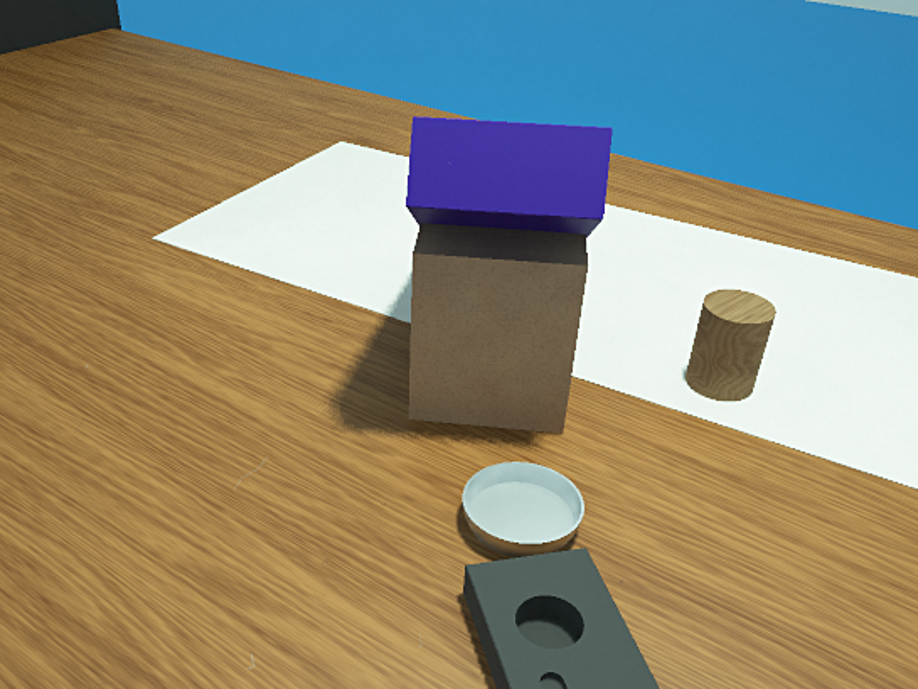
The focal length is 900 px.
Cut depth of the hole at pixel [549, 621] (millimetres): 13 millimeters
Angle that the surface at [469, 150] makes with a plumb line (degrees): 32 degrees
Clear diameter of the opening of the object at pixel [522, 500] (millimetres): 51 millimeters
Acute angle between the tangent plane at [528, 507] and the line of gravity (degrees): 90 degrees
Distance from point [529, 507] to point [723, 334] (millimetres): 144 millimeters
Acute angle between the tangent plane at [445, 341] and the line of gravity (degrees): 0 degrees
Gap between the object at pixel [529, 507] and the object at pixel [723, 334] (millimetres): 119 millimeters
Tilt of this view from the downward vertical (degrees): 58 degrees
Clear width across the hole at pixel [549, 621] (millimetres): 26 millimeters
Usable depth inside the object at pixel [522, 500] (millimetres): 9 millimeters
